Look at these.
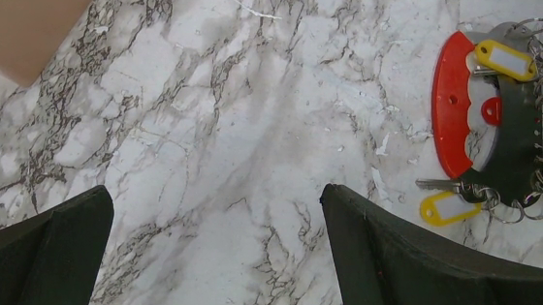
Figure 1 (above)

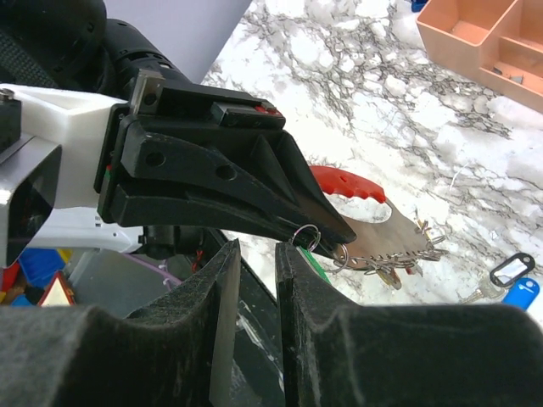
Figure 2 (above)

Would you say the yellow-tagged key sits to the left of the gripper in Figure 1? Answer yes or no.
No
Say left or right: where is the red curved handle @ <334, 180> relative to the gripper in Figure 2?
right
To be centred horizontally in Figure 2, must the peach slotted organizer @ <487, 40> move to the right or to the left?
left
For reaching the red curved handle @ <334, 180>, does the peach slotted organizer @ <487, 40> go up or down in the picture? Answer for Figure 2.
down
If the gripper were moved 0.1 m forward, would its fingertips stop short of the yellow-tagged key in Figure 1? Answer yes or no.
Yes
